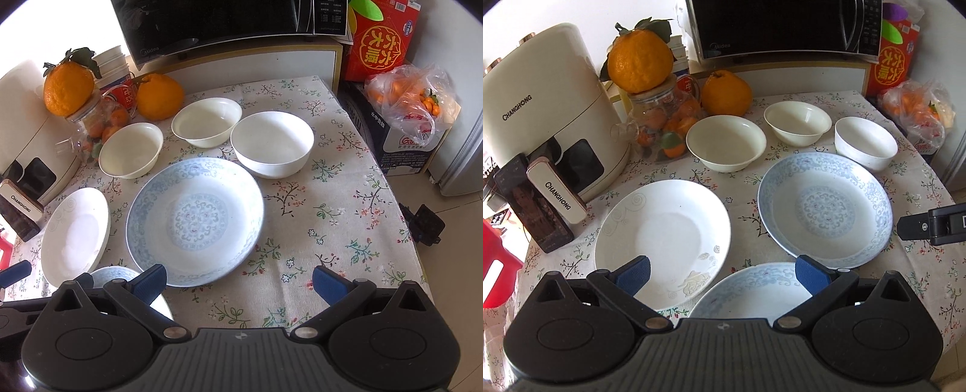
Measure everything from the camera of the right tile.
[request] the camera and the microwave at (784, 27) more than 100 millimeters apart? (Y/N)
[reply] Y
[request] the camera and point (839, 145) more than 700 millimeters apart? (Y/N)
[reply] N
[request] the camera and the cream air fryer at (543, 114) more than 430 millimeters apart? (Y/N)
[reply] N
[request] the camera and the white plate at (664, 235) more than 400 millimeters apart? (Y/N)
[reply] N
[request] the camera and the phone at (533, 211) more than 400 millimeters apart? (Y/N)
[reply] N
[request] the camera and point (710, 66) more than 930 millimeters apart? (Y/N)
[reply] N
